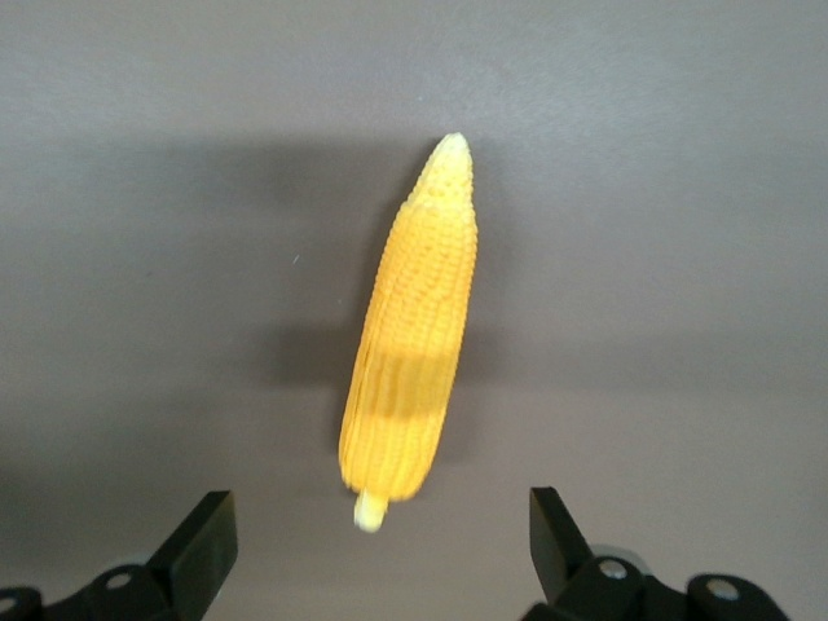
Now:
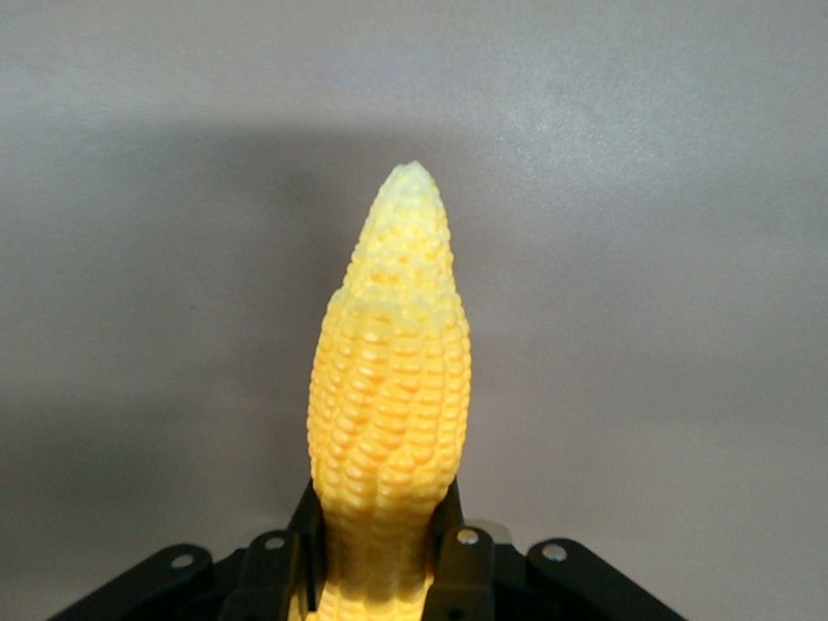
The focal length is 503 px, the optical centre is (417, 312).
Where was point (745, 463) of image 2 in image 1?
[680, 401]
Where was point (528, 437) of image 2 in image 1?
[471, 384]
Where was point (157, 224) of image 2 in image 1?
[111, 196]
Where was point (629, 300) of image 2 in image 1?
[554, 247]
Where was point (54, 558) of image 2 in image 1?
[41, 521]
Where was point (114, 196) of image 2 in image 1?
[70, 171]
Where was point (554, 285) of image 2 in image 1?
[482, 235]
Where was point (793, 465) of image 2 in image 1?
[725, 400]
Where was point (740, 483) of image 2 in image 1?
[677, 420]
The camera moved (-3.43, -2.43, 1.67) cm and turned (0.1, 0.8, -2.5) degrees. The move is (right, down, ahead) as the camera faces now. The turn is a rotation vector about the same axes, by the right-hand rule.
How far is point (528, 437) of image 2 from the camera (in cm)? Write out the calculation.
Same point in image 1: (471, 384)
Lens distortion: small
With the camera's turn undone = (471, 384) rotated by (-0.1, -0.8, 2.5) degrees = (461, 387)
Parallax in x = 461 - 528 = -67 px
Pixels from centre = 461 - 417 = 44 px
Depth = (focal length * move right - pixels from centre * move ahead) / parallax = (503 * (-3.43) - 44 * 1.67) / (-67) = (-1725.29 - 73.48) / (-67) = -1798.77 / (-67) = 26.8 cm
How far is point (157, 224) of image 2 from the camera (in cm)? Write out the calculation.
Same point in image 1: (111, 196)
Lens distortion: small
With the camera's turn undone = (111, 196) rotated by (-0.1, -0.8, 2.5) degrees = (107, 182)
Parallax in x = 107 - 157 = -50 px
Pixels from centre = 107 - 417 = -310 px
Depth = (focal length * move right - pixels from centre * move ahead) / parallax = (503 * (-3.43) - (-310) * 1.67) / (-50) = (-1725.29 - (-517.7)) / (-50) = -1207.59 / (-50) = 24.2 cm
